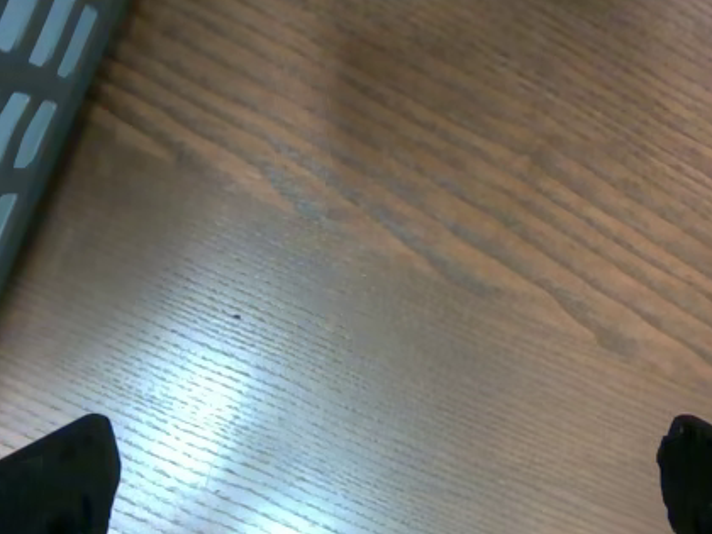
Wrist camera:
farther from lens, pixel (111, 434) or pixel (282, 475)	Pixel (282, 475)
pixel (431, 112) depth	254 mm
dist pixel (111, 434) to pixel (282, 475)	189 mm
pixel (58, 314) depth value	261 mm
est. distance pixel (58, 314) to pixel (478, 51)	230 mm
estimated depth of pixel (478, 51)	252 mm
camera range to pixel (299, 483)	275 mm
